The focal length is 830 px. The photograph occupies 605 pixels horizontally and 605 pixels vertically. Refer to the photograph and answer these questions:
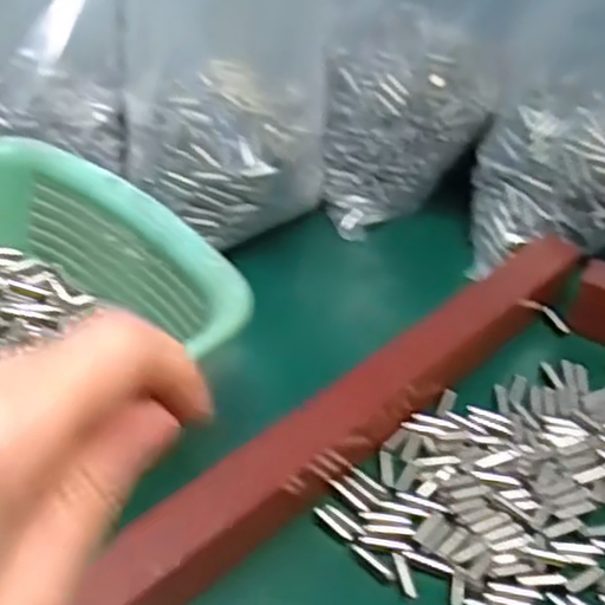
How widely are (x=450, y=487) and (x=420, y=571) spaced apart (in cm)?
4.8

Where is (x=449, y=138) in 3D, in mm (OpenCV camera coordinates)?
(95, -106, 559)

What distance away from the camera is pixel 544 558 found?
37.3 cm

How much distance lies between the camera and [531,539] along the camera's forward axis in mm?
380

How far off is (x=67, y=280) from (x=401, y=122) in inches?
9.21

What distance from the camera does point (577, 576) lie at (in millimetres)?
367

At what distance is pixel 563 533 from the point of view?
1.265ft

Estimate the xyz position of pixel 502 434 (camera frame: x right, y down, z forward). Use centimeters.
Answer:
(10.1, 6.7, 42.9)

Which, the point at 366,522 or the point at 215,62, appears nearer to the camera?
the point at 366,522

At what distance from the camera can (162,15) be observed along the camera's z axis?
0.478m

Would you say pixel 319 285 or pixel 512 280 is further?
pixel 319 285

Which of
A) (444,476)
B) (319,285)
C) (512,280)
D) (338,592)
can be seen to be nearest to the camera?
(338,592)

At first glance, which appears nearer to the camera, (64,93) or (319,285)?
(64,93)

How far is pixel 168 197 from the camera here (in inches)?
19.67

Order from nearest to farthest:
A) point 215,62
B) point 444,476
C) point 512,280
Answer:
point 444,476
point 512,280
point 215,62

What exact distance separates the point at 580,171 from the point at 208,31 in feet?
0.799

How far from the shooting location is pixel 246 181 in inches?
19.37

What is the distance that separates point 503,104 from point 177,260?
0.878 ft

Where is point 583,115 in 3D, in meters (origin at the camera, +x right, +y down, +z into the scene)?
(0.166, -0.111, 0.517)

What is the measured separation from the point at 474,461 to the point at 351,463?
61mm

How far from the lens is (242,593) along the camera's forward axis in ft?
1.113

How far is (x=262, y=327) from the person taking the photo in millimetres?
602

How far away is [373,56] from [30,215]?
249 mm
